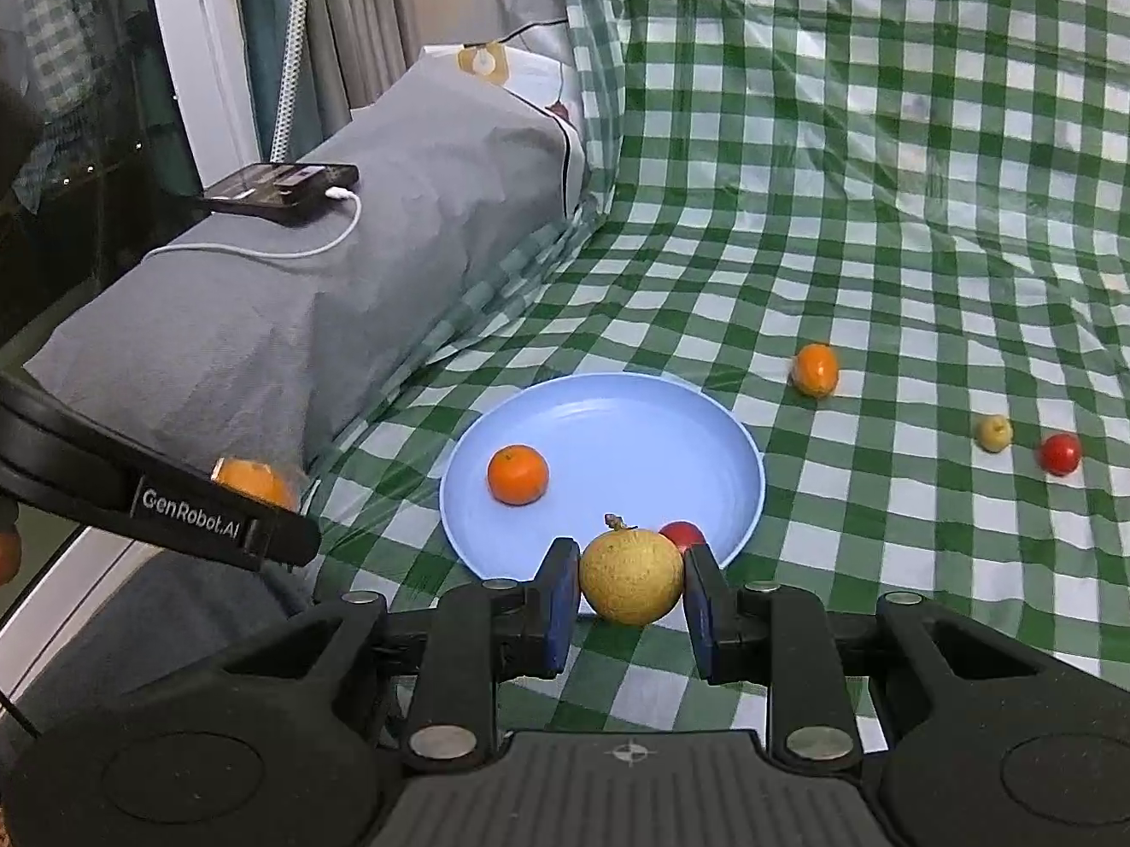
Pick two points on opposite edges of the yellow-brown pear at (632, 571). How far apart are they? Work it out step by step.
Actual size ≈ 2.1 cm
Opposite edges: (611, 621), (650, 530)
Size in pixels = √((650 − 611)² + (621 − 530)²) = 99 px
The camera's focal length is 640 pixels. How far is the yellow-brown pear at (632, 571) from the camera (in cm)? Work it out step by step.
Distance from the camera = focal length × actual size ÷ size in pixels = 640 × 2.1 ÷ 99 = 13.6 cm
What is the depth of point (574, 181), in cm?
66.6
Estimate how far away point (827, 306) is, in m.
0.557
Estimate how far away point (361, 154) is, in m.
0.489
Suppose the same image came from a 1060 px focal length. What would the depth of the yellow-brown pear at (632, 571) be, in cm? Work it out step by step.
Distance from the camera = focal length × actual size ÷ size in pixels = 1060 × 2.1 ÷ 99 = 22.5 cm
